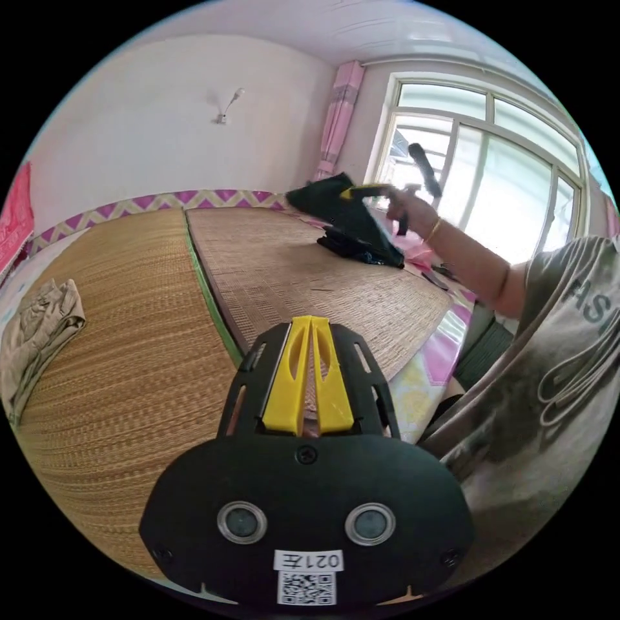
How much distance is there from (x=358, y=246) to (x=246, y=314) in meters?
0.83

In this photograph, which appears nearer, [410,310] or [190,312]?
[190,312]

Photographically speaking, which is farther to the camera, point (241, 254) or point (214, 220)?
point (214, 220)

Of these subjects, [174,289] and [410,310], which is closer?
[174,289]

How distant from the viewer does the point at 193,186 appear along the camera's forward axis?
166.5 cm

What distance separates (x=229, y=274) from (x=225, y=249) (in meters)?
0.29

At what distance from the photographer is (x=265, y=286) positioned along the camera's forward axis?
0.60m

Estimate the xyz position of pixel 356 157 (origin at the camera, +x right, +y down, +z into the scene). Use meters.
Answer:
(0.632, -2.226, 1.927)

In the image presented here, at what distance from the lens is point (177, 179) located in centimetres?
147.9

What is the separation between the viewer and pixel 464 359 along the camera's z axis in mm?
1579

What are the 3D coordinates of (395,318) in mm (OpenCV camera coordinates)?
(305, 6, 618)

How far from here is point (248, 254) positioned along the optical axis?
79.8cm

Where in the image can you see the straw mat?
(129, 361)

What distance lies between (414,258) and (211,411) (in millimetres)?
1752

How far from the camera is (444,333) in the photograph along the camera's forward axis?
2.019 ft

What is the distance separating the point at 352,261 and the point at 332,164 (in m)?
2.23

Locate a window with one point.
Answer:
(503,174)

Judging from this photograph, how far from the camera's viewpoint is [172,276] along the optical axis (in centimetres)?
52.0

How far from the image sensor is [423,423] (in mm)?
317

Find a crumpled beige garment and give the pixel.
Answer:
[35,326]
